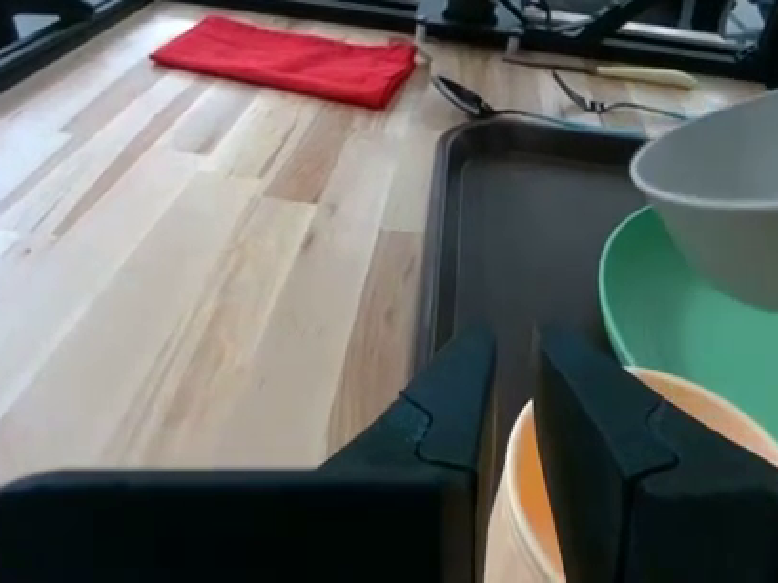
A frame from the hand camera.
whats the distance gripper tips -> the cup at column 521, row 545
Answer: Around 0.076 m
